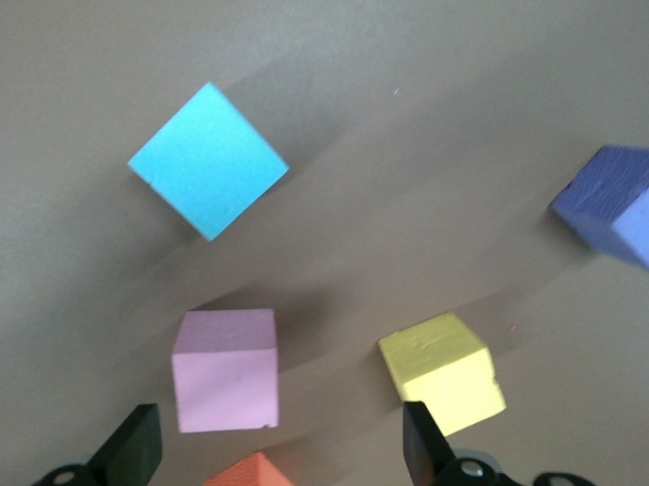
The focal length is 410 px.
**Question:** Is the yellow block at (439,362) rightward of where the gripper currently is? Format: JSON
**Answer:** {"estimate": true}

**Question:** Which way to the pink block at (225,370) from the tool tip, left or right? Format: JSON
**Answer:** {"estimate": "left"}

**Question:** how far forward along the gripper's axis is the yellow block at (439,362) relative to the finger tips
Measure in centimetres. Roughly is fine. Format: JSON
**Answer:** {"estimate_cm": 11}

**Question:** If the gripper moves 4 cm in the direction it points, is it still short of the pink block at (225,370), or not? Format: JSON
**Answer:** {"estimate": true}

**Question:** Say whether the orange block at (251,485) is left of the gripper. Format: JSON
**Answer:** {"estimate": true}

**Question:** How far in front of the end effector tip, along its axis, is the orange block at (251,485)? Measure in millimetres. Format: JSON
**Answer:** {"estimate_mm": 144}

